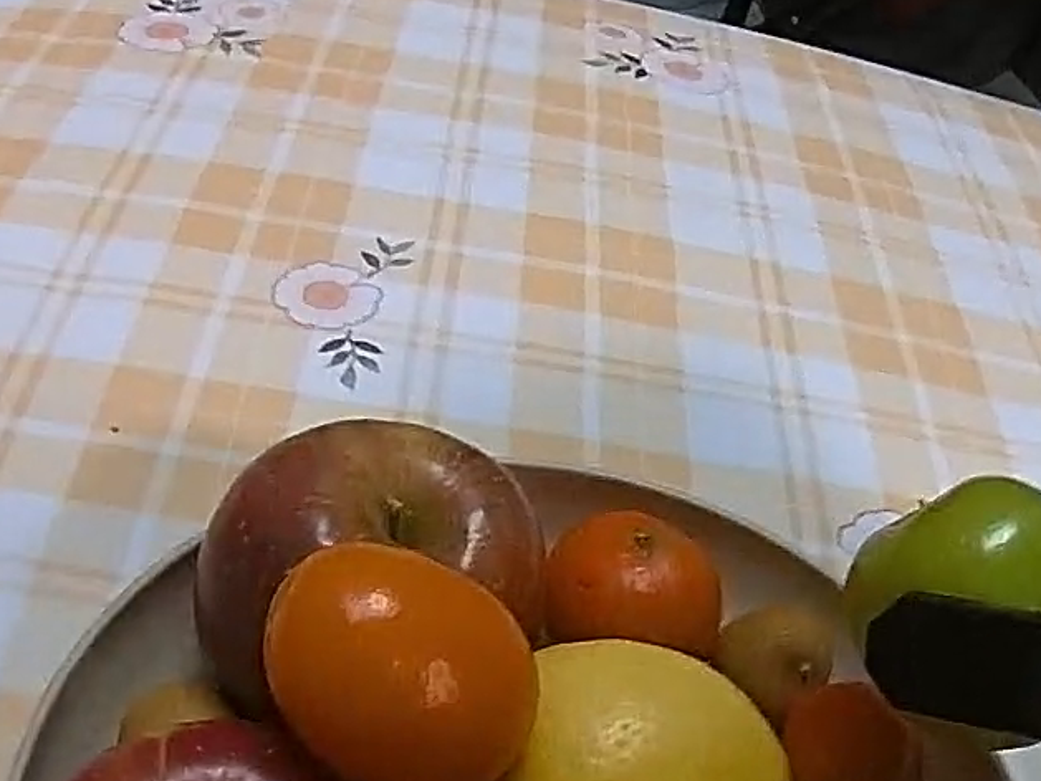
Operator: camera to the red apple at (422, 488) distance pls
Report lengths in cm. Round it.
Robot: 22
